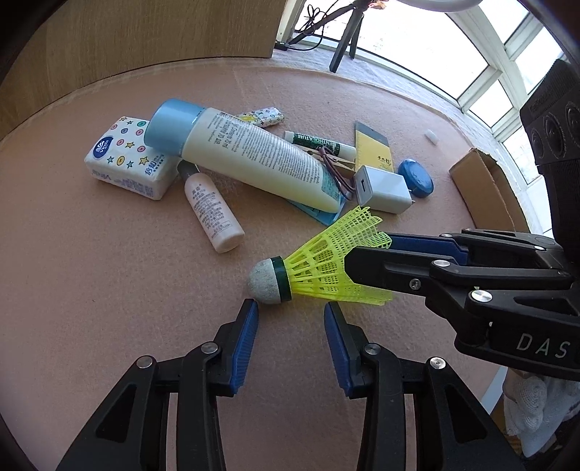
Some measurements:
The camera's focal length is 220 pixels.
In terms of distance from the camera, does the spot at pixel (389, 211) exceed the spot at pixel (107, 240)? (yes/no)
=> yes
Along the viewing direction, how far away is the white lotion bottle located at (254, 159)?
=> 12.7 cm
